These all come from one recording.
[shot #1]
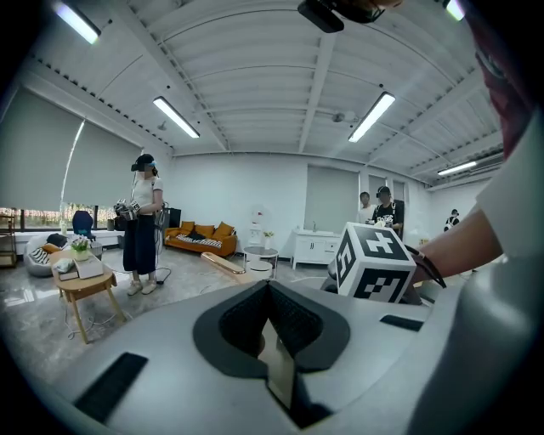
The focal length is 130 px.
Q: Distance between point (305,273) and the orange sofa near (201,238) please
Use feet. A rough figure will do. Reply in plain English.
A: Close to 8 ft.
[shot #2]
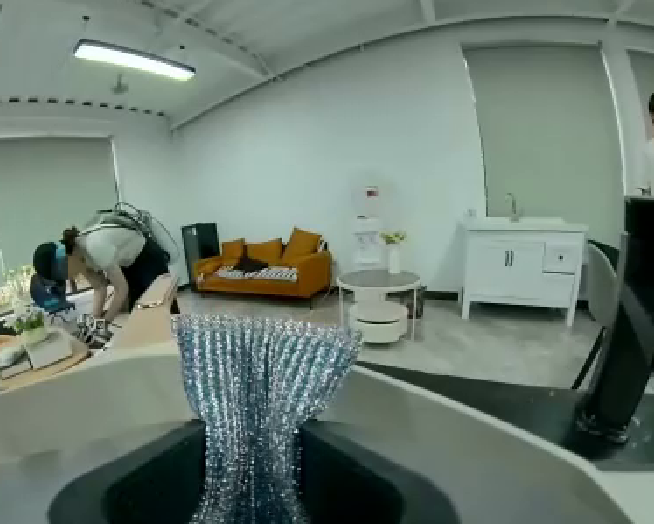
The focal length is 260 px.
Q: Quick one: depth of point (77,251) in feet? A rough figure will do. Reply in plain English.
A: Roughly 3 ft.
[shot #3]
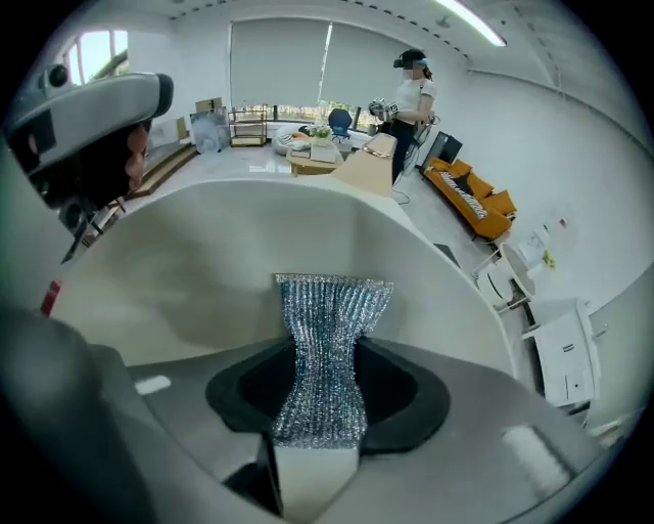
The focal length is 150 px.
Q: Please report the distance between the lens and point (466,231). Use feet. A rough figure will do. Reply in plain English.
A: Estimated at 6 ft.
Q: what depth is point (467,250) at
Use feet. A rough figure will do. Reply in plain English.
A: That's 5 ft.
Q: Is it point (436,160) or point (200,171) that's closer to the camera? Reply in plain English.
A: point (200,171)
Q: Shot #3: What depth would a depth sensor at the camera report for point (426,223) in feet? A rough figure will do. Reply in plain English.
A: Depth: 6 ft.
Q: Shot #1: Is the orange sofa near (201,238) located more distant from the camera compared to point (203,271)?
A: yep
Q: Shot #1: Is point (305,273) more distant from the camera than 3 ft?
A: yep
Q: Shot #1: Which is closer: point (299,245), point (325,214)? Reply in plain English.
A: Point (299,245) is closest.
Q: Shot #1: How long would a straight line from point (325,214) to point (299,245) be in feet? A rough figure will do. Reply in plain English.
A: They're about 4 ft apart.
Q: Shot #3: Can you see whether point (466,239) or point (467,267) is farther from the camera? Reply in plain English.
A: point (466,239)
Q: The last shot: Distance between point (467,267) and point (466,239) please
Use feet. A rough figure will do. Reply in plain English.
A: I get 2 ft.
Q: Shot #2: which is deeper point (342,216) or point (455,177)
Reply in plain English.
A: Point (342,216), it's more distant.
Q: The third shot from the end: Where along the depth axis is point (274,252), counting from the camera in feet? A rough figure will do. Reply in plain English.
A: It's 7 ft away.
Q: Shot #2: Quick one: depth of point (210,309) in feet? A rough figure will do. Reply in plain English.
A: I'd say 9 ft.
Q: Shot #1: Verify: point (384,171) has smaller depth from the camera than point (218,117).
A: nope
